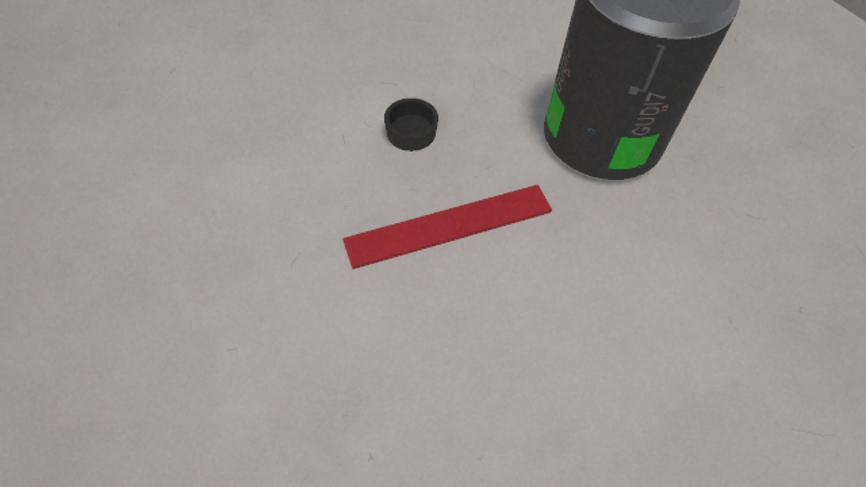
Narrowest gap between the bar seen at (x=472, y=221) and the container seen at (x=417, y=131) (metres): 0.048
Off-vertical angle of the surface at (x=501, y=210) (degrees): 90
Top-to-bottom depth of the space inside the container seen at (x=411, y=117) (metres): 0.010
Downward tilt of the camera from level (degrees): 57
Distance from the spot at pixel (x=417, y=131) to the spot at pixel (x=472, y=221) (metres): 0.073
